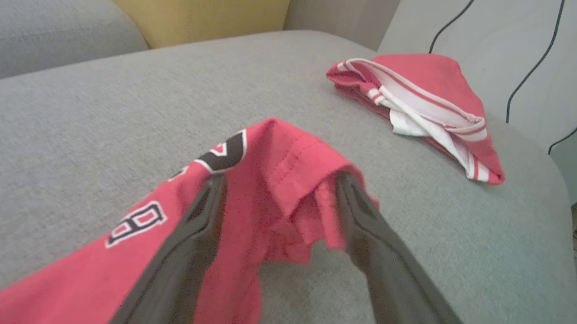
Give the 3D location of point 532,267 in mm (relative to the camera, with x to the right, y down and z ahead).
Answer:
(188, 82, 220)

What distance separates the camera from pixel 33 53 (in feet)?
1.173

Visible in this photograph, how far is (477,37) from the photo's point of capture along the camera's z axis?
27.97 inches

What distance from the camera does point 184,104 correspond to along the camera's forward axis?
25.7 centimetres

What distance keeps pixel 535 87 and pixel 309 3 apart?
22.87 inches

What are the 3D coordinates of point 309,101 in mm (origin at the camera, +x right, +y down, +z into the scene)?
(23, -68, 319)

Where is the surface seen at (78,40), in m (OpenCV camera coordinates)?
(-0.312, -0.181, 0.404)

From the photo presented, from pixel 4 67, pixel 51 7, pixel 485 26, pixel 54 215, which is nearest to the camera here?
pixel 54 215

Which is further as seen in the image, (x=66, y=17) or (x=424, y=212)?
(x=66, y=17)

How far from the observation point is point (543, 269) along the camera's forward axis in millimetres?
222

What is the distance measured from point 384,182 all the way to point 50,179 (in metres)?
0.237

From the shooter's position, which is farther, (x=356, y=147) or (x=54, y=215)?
(x=356, y=147)

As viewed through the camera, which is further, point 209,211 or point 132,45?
point 132,45

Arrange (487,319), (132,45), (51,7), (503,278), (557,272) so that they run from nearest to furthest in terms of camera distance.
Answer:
(487,319), (503,278), (557,272), (51,7), (132,45)

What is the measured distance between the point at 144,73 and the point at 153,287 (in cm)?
27.2

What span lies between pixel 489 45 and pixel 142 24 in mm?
794

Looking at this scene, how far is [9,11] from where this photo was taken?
36.0cm

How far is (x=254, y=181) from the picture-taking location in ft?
0.395

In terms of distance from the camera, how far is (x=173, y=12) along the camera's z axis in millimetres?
476

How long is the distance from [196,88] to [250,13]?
0.361 m

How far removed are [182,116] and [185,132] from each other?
0.022m

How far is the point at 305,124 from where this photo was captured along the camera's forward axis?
0.914 ft

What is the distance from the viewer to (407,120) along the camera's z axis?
29.3cm
